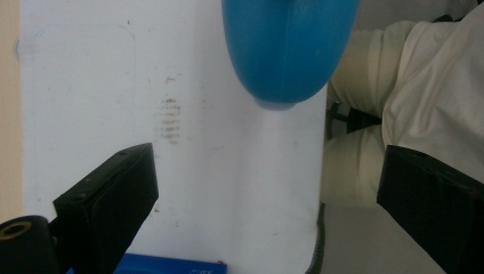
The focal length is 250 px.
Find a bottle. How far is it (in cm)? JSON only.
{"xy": [289, 51], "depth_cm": 8.9}
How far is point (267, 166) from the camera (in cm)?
37.7
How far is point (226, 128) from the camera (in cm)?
38.1
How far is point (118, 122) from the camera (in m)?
0.400
